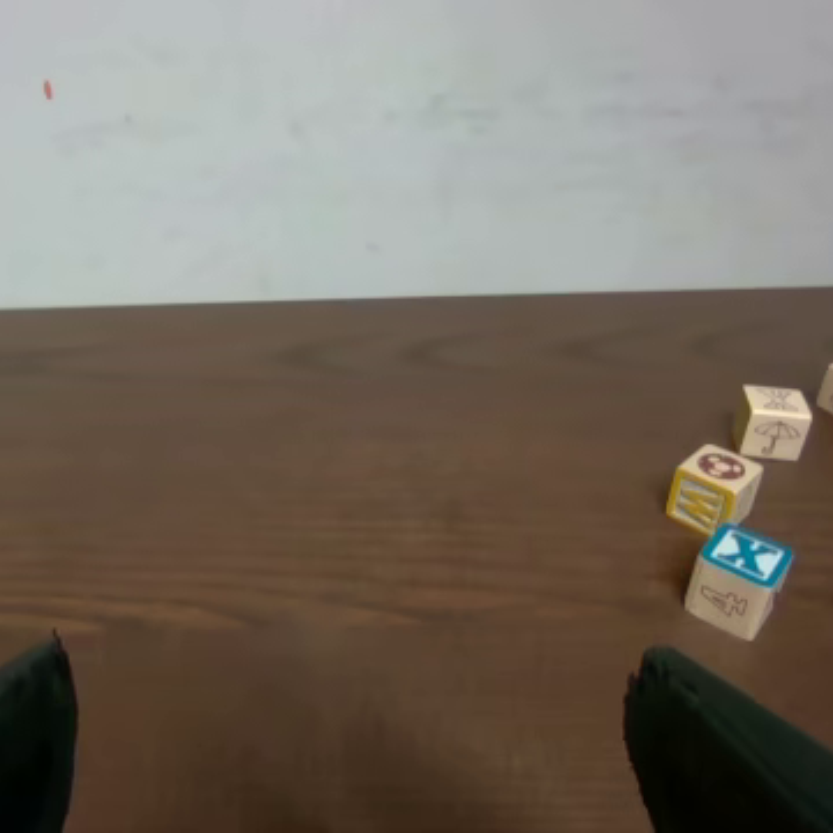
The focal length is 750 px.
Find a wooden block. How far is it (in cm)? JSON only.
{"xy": [713, 484], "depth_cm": 34.5}
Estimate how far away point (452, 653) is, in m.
0.30
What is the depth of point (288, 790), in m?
0.26
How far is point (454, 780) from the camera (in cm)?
25.7
